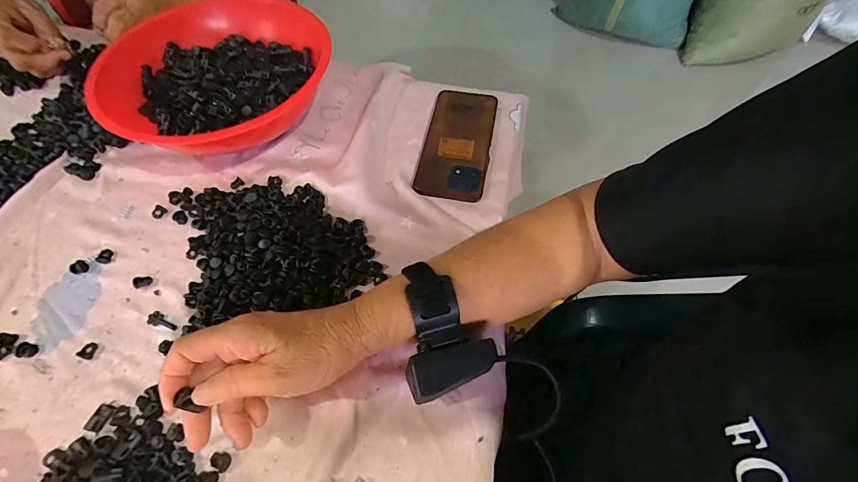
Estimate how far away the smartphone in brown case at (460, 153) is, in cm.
43.3
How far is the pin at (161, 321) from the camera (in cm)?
33.0
